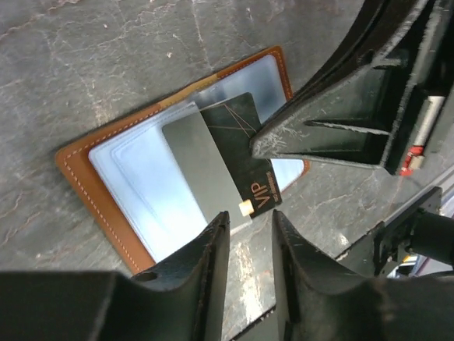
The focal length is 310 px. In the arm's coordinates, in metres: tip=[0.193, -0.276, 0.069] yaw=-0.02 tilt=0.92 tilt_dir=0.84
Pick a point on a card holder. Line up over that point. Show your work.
Card holder: at (144, 191)
Going straight down, the gripper lands at: (194, 198)
Gap right in the picture ≈ -0.032 m
Gap up in the picture ≈ 0.009 m
Picture right, in the arm's axes = (cos(yaw), sin(yaw)) = (cos(-0.02), sin(-0.02)) = (1.000, -0.020)
Picture up, in the arm's axes = (-sin(yaw), cos(yaw)) = (0.020, 1.000)
Move = gap right × picture right + gap up × picture up = -0.032 × (1.000, -0.020) + 0.009 × (0.020, 1.000) = (-0.032, 0.010) m
Target = tip + move = (0.193, -0.276) + (-0.032, 0.010) = (0.161, -0.266) m
Length of the move = √((-0.032)² + 0.010²) = 0.034 m
Lined up already (within 0.02 m)? 0.034 ≥ 0.02, so no
